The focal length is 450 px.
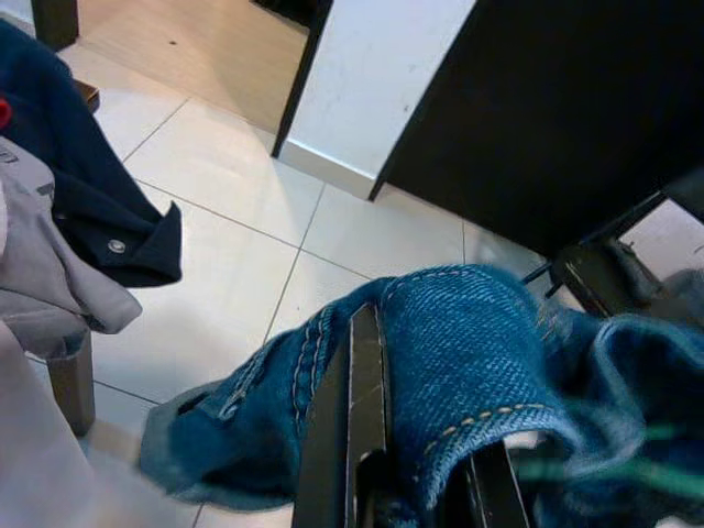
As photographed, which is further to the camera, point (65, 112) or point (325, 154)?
point (325, 154)

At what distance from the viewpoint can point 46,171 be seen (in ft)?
0.91

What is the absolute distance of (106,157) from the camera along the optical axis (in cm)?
32.6

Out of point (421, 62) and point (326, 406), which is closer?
point (326, 406)

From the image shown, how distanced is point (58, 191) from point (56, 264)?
51mm

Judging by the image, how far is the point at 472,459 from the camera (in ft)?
0.21

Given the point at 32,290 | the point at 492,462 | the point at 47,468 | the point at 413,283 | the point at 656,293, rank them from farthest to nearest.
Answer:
the point at 656,293 > the point at 47,468 > the point at 32,290 > the point at 413,283 > the point at 492,462

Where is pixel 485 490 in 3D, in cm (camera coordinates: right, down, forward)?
(1.8, 3.1, 6.0)

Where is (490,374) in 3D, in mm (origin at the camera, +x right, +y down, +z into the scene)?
(22, 18, 70)

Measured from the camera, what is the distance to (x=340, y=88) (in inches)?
49.31

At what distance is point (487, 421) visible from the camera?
0.06 meters

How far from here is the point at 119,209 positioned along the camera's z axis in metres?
0.32

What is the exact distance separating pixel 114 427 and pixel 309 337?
2.719ft

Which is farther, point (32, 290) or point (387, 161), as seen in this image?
point (387, 161)

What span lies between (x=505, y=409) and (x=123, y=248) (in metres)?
0.32

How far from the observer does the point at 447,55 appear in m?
1.17

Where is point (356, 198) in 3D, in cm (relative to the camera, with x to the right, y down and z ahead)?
(1.6, -19.9, 143.7)

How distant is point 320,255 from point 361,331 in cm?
114.2

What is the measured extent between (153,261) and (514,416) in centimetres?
32.3

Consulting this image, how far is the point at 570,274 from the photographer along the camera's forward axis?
108.3 cm

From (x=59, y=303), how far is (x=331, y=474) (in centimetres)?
29.8

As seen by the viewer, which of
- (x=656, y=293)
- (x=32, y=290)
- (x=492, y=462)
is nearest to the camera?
(x=492, y=462)

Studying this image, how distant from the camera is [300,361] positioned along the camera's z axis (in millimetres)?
127
